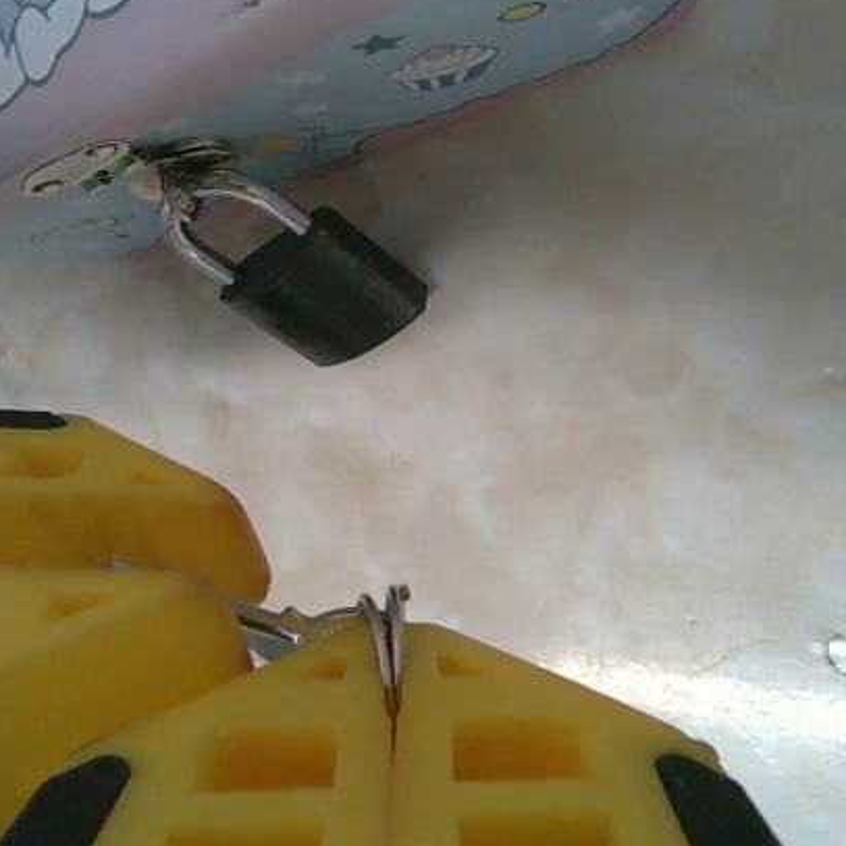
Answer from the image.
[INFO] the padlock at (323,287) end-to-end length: 2.0 in
